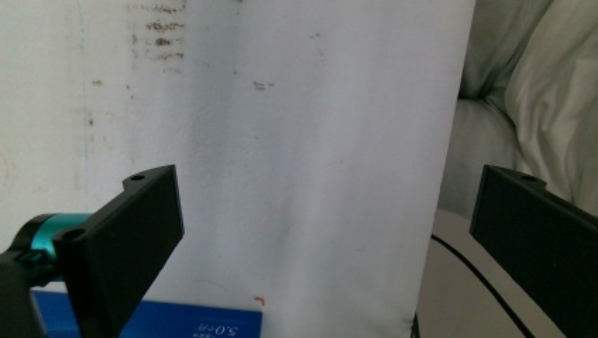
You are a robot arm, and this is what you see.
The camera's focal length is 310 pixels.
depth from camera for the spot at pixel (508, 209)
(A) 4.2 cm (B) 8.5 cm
(B) 8.5 cm
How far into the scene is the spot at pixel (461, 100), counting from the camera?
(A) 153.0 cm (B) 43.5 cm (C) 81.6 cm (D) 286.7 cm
(B) 43.5 cm
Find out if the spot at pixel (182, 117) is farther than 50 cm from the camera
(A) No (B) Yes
(A) No
